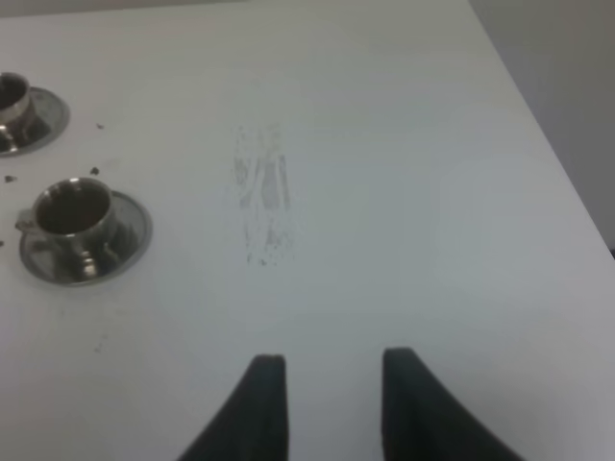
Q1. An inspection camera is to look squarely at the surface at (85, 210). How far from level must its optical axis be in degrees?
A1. 51

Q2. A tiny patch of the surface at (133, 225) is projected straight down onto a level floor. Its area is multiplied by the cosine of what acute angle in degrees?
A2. 23

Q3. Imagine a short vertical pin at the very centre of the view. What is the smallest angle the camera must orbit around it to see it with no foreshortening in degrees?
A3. 50

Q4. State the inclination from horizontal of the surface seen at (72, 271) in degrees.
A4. 26

